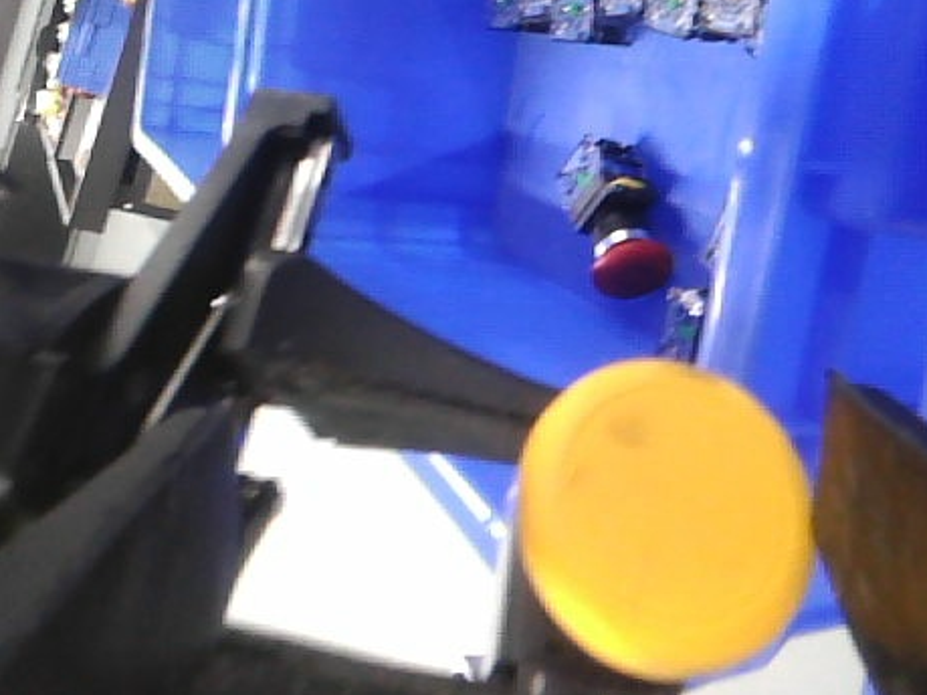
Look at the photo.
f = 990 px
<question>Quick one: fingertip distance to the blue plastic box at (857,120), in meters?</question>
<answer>0.110m away.</answer>
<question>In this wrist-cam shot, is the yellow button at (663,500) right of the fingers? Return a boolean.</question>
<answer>True</answer>
